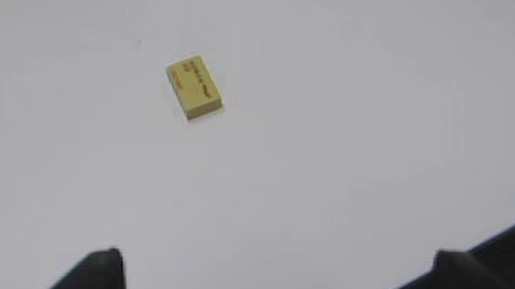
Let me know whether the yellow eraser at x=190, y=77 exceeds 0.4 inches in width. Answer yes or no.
yes
